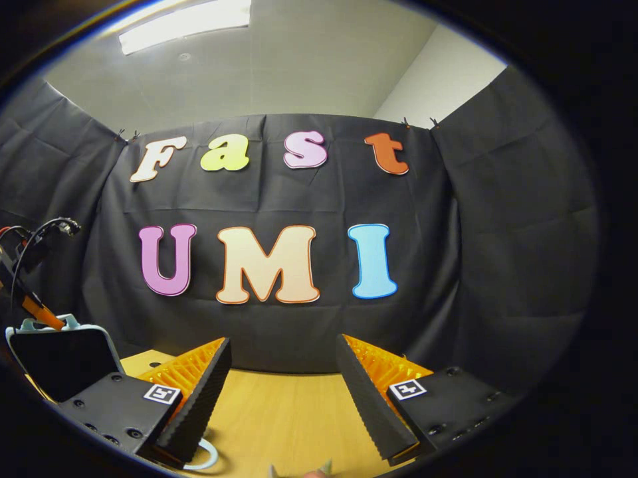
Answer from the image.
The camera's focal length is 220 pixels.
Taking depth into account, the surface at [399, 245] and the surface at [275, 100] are 2.169 meters apart.
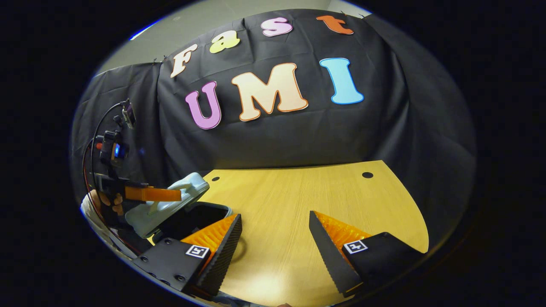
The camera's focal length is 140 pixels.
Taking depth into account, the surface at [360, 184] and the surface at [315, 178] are 0.219 meters apart.
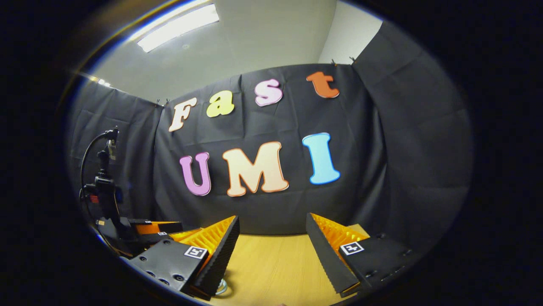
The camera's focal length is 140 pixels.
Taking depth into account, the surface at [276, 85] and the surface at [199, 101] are 0.657 meters apart.
